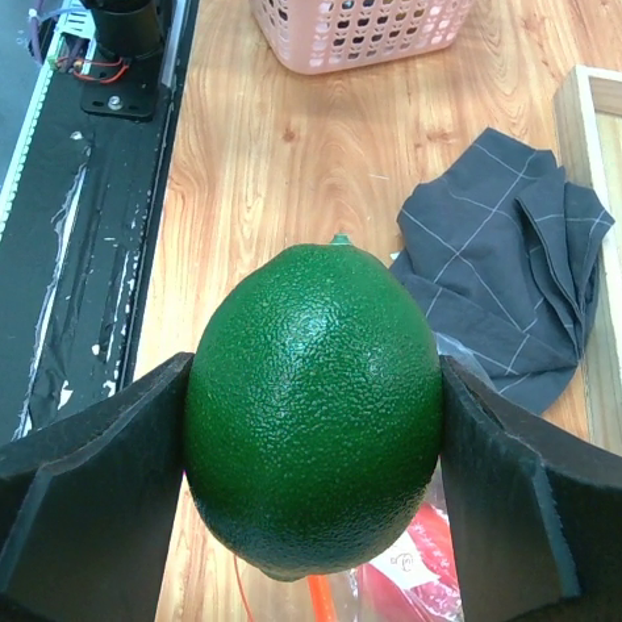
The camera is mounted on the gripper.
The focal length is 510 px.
What would you say the width of the lime green fruit is?
A) 60 mm
B) 119 mm
=> A
Where along the depth axis is the lime green fruit, counting from the camera?
A) 169 mm
B) 106 mm
=> B
